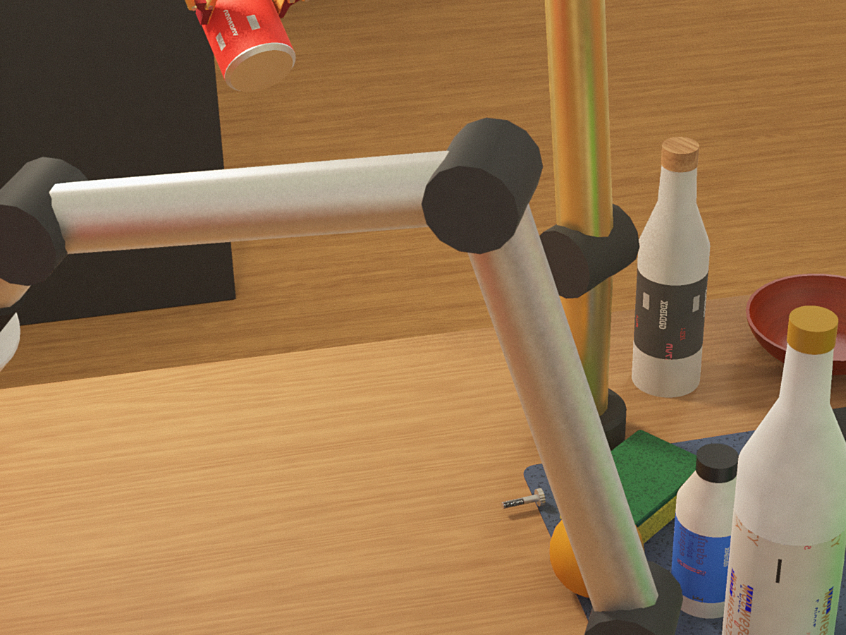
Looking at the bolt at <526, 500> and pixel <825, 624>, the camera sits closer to pixel <825, 624>.
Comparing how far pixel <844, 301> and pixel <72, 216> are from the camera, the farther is pixel <844, 301>.
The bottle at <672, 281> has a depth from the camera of 5 ft.
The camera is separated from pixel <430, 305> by 10 ft.
